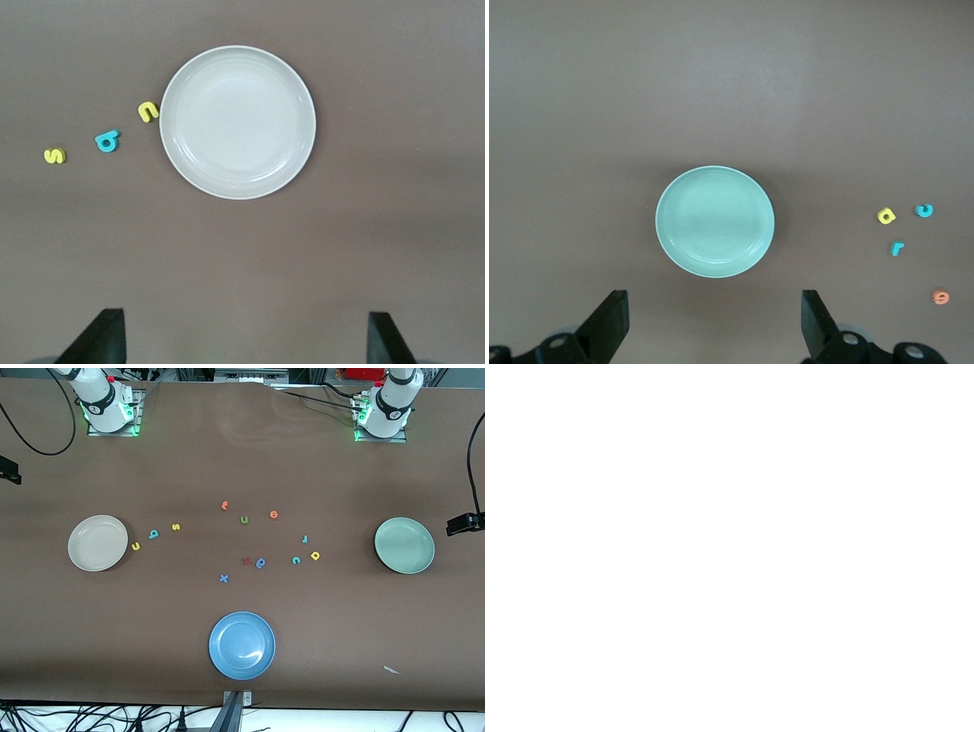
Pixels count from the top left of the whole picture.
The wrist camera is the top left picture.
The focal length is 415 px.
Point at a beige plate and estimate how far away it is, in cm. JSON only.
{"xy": [237, 123], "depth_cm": 54.7}
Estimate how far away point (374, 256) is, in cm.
60.8
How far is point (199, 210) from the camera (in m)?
0.589
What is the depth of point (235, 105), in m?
0.540
